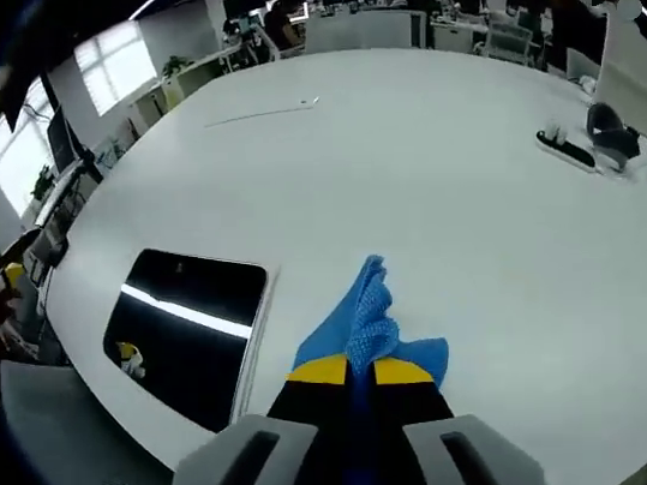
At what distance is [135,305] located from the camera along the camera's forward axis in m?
0.24

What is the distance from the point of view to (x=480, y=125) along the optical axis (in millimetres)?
323

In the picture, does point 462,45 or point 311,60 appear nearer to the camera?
point 311,60

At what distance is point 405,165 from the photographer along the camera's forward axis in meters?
0.29

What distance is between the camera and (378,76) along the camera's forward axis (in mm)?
527

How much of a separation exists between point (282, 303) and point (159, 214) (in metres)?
0.28

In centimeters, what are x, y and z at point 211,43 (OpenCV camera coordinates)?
(-230.3, -385.5, 343.2)

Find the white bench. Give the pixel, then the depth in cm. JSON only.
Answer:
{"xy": [429, 167], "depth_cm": 27.8}

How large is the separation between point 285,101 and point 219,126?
0.538ft

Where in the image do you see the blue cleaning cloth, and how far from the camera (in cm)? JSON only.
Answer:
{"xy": [369, 317], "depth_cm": 10.1}

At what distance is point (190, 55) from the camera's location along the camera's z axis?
3314mm

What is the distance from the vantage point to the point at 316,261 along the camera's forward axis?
22.9cm

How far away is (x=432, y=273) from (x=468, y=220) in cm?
7.5

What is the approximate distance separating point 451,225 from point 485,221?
0.04 m

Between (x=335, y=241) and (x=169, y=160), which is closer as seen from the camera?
(x=335, y=241)

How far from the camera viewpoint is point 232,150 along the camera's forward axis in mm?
405

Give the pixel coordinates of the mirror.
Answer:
[190,329]

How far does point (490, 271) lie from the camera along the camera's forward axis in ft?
0.60

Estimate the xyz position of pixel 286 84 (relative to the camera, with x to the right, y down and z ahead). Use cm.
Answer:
(-11.4, -44.6, 61.0)

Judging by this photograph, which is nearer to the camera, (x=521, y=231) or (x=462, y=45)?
(x=521, y=231)
